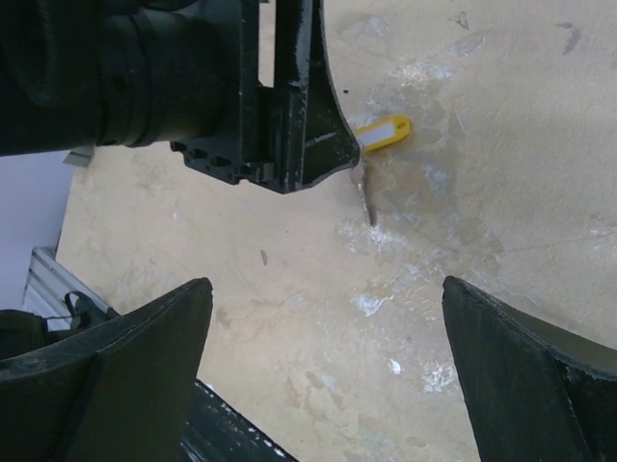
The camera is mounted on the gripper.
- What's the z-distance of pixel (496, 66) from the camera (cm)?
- about 25.9 cm
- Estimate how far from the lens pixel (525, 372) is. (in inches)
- about 3.3 in
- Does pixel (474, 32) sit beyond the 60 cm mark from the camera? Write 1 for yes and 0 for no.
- 0
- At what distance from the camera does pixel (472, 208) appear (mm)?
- about 260 mm
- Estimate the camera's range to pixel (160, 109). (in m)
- about 0.175 m
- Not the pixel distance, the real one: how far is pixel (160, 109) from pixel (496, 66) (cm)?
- about 20.5 cm
